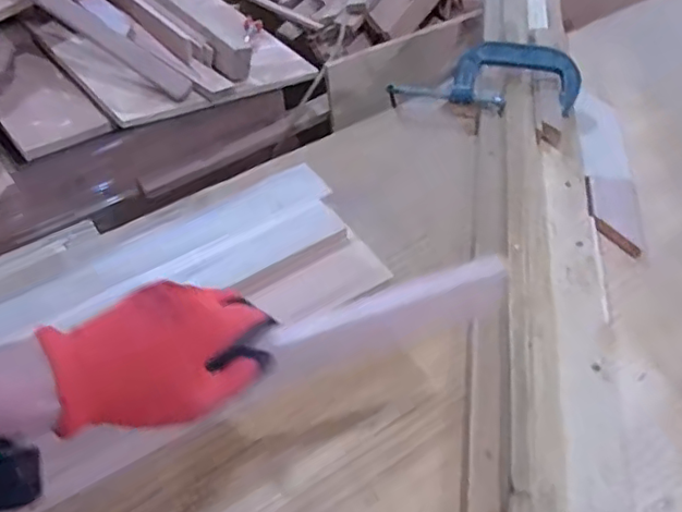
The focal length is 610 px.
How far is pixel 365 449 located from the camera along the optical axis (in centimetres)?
55.7

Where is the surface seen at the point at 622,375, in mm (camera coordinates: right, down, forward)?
(275, 116, 596)

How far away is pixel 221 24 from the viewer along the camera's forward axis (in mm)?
1212

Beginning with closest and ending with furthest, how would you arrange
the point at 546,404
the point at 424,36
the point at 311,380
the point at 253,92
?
1. the point at 546,404
2. the point at 311,380
3. the point at 253,92
4. the point at 424,36

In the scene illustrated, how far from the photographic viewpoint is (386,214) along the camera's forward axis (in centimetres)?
78.4

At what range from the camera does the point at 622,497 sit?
51.3 centimetres

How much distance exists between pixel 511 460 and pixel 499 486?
0.079ft

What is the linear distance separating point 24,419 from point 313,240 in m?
0.340

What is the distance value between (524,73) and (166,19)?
685 mm

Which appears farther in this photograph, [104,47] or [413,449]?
[104,47]

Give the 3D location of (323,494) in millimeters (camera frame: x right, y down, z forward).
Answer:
(-16, 206, 529)

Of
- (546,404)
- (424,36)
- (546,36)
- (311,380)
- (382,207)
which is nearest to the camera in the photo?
(546,404)

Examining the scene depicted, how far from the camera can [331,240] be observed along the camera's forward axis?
0.619 m

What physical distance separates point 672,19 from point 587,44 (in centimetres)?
24.5

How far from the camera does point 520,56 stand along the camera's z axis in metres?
0.883

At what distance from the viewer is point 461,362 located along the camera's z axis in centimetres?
60.6

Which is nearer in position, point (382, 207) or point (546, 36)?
point (382, 207)

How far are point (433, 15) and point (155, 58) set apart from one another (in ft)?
2.461

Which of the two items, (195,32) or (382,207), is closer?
(382,207)

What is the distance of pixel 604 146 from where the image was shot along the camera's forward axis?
0.848 meters

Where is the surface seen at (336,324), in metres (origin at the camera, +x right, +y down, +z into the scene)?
(-0.003, 0.047, 0.420)

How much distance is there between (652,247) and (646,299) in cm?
8.6

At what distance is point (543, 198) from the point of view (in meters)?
0.742
